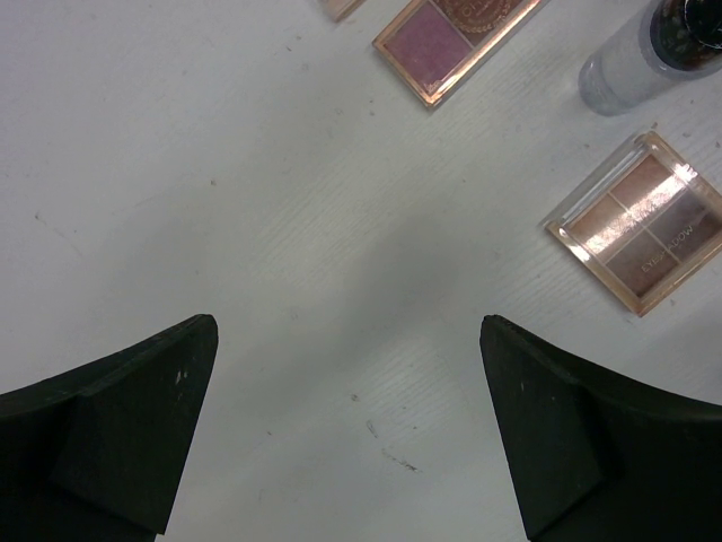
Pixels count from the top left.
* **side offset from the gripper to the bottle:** right 4.3 inches
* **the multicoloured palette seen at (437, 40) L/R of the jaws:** right
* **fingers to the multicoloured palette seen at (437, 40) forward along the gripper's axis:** 6.1 inches
